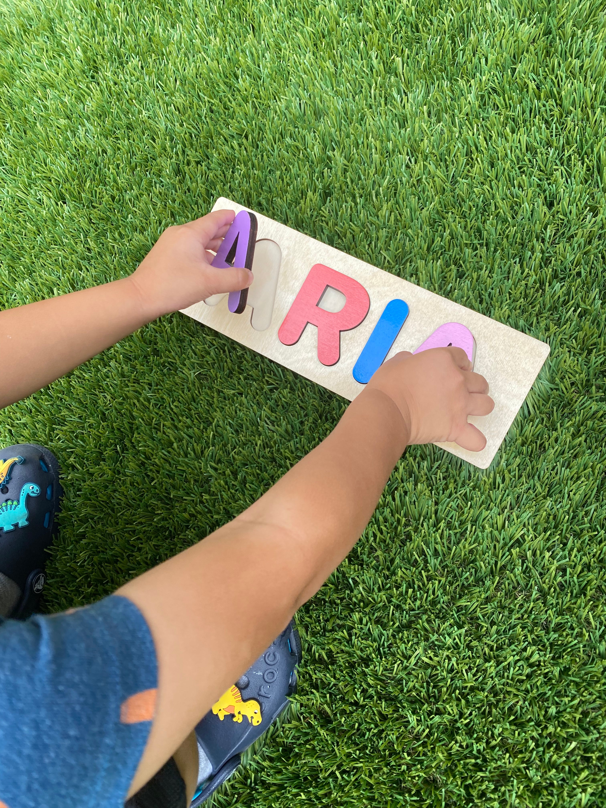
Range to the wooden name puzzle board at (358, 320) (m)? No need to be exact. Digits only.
0.58

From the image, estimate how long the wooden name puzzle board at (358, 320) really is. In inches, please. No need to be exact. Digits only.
11

